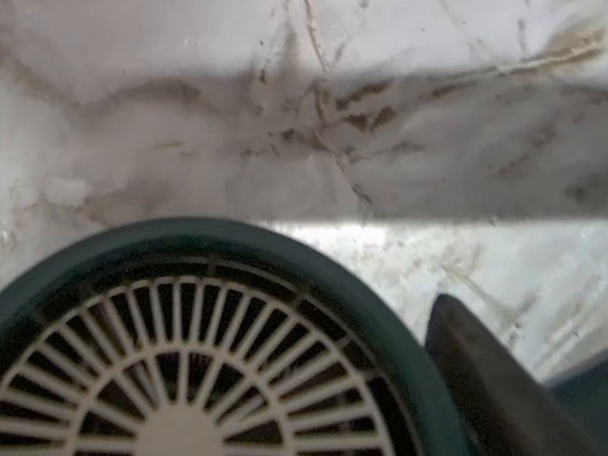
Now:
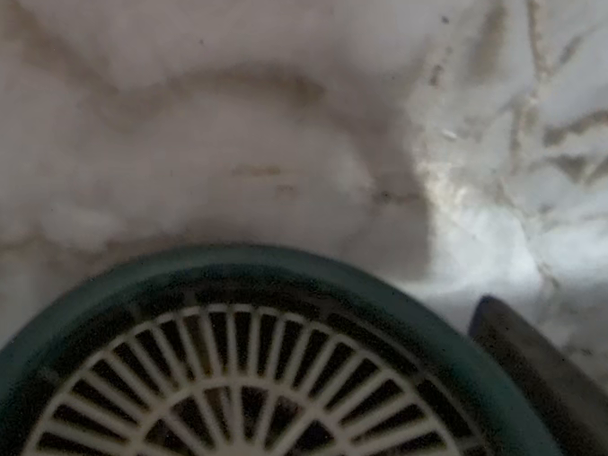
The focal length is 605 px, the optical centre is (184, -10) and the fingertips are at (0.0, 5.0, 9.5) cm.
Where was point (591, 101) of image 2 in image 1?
[360, 80]
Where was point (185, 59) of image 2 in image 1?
[116, 83]
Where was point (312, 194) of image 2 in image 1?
[203, 155]
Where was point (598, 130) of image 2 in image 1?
[369, 97]
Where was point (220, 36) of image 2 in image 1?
[134, 67]
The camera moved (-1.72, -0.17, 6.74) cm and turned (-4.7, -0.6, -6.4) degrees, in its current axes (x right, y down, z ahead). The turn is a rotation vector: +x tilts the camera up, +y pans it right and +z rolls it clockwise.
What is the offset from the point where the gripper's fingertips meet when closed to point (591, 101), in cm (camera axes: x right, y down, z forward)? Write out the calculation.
In image 1: (360, 80)
Lens distortion: small
Without the rotation = (360, 80) rotated by (4.7, 0.6, 6.4) degrees = (357, 49)
Shift in x = 357 - 591 = -234 px
Pixels from centre = 357 - 184 = 173 px
Depth = (focal length * move right - pixels from centre * move ahead) / shift = (605 * (-1.72) - 173 * 6.74) / (-234) = (-1040.6 - 1166.02) / (-234) = -2206.62 / (-234) = 9.4 cm
Right of the camera = (x - centre x) * depth / focal length = (591 - 184) * 9.4 / 605 = 6.3 cm
Down from the camera = (y - centre y) * depth / focal length = (101 - (-10)) * 9.4 / 605 = 1.7 cm
Offset = (right, down, depth) - fingertips = (6.3, 1.7, 9.4) - (0.0, 5.0, 9.5) = (6.3, -3.3, -0.1) cm
Between the fingers? no
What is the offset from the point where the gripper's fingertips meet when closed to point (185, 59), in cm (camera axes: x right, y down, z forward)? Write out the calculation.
In image 1: (116, 83)
Lens distortion: small
Without the rotation = (116, 83) rotated by (4.7, 0.6, 6.4) degrees = (116, 25)
Shift in x = 116 - 185 = -69 px
Pixels from centre = 116 - 184 = -68 px
Depth = (focal length * move right - pixels from centre * move ahead) / shift = (605 * (-1.72) - (-68) * 6.74) / (-69) = (-1040.6 - (-458.32)) / (-69) = -582.28 / (-69) = 8.4 cm
Right of the camera = (x - centre x) * depth / focal length = (185 - 184) * 8.4 / 605 = 0.0 cm
Down from the camera = (y - centre y) * depth / focal length = (59 - (-10)) * 8.4 / 605 = 1.0 cm
Offset = (right, down, depth) - fingertips = (0.0, 1.0, 8.4) - (0.0, 5.0, 9.5) = (0.0, -4.0, -1.1) cm
Between the fingers? no
